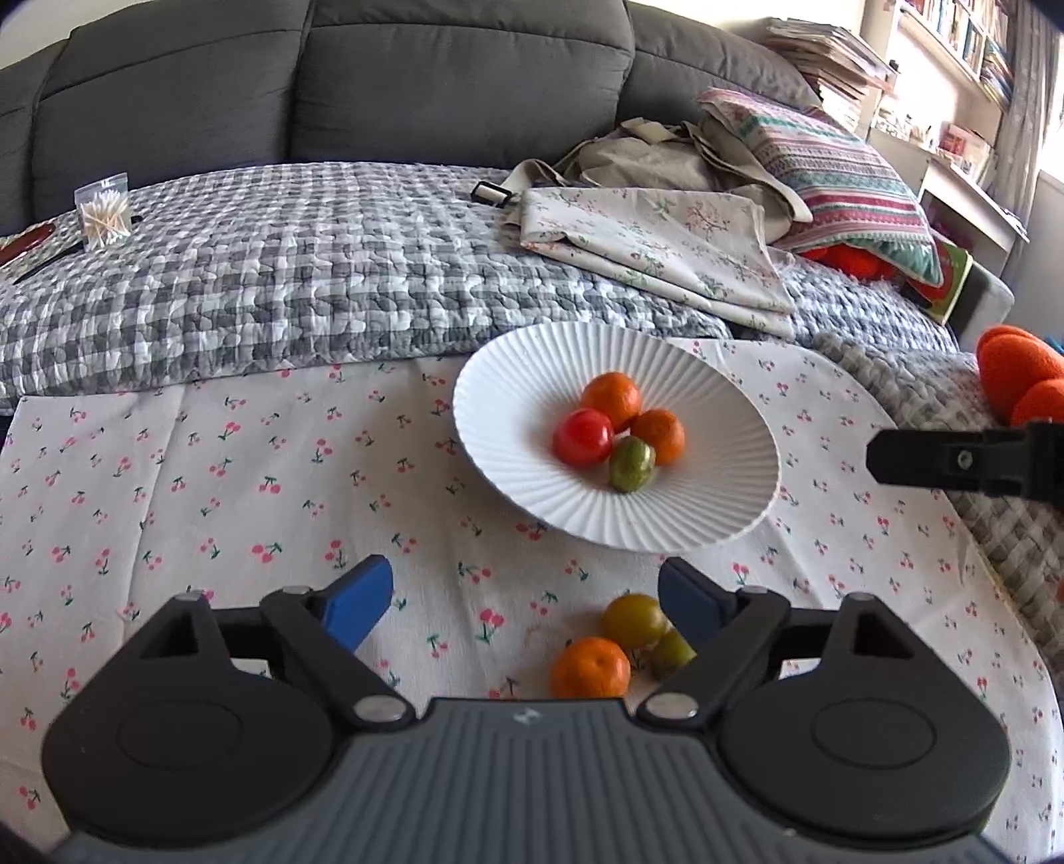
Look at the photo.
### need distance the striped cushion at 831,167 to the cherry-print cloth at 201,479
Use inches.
32.9

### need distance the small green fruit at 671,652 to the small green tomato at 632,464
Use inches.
4.6

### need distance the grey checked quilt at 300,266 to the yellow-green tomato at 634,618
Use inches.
14.1

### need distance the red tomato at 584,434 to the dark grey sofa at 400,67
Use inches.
29.1

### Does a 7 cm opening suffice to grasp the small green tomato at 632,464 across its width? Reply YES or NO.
YES

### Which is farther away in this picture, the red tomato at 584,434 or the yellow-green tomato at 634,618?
red tomato

